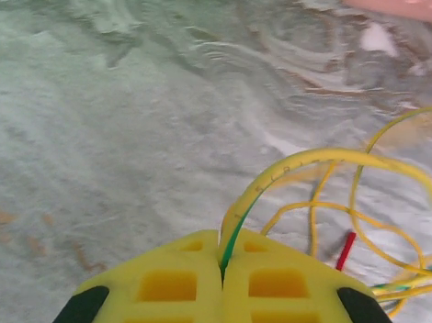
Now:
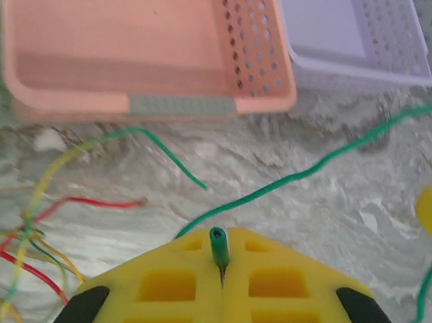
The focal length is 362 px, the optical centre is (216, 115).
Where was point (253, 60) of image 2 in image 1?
out of view
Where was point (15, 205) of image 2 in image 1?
[344, 116]
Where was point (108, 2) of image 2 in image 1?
out of view
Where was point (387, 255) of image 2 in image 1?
out of view
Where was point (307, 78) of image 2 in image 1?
out of view
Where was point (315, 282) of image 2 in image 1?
on the gripper
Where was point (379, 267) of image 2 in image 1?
out of view
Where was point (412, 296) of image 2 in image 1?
out of view
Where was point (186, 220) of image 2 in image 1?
out of view
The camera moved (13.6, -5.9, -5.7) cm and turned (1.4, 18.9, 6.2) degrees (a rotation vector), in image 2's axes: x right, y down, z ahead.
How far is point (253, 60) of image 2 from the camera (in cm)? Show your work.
In image 1: out of view, so can't triangulate
Estimated depth ≈ 33.3 cm
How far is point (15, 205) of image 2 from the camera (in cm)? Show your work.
In image 1: (344, 116)
Lens distortion: small
Without the rotation = (344, 116) rotated by (-1.4, -18.9, -6.2) degrees = (220, 118)
Disparity in x = 220 - 15 = 205 px
Pixels from centre = 220 - 216 = 4 px
Depth = (focal length × move right - pixels from centre × move ahead) / disparity = (362 × 13.6 - 4 × (-5.7)) / 205 = (4923.2 - (-22.8)) / 205 = 4946 / 205 = 24.1 cm
